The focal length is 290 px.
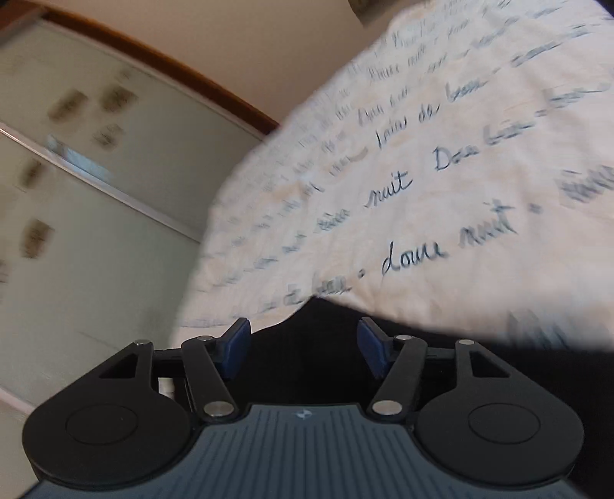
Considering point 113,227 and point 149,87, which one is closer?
point 113,227

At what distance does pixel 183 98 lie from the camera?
3.863ft

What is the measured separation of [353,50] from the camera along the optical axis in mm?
1025

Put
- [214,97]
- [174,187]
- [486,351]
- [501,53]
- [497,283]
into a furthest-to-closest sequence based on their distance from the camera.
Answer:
[214,97]
[174,187]
[501,53]
[497,283]
[486,351]

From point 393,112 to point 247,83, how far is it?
129.7cm

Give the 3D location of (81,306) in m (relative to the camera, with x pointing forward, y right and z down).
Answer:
(0.667, -0.685, 0.147)

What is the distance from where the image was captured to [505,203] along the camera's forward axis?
0.136m

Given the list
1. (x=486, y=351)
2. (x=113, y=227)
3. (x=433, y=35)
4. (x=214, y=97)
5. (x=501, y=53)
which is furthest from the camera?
(x=214, y=97)

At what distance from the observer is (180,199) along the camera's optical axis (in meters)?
1.021

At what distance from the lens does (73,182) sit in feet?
2.395

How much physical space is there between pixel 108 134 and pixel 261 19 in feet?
2.715

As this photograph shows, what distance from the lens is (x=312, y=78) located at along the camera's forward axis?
120.0 cm

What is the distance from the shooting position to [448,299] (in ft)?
0.480

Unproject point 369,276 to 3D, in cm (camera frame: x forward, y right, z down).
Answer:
(20.6, 4.7, 1.3)

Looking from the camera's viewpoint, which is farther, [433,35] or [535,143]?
[433,35]

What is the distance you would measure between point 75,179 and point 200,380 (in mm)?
1079

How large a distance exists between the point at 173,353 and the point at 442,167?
205mm

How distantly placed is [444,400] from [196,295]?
1.804ft

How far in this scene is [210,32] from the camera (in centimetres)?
100.1

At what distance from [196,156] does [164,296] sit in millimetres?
636

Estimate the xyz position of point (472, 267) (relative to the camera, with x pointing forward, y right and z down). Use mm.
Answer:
(141, 93, 5)

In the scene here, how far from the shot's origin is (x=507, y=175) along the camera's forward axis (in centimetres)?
13.9

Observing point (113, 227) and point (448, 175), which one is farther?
point (113, 227)
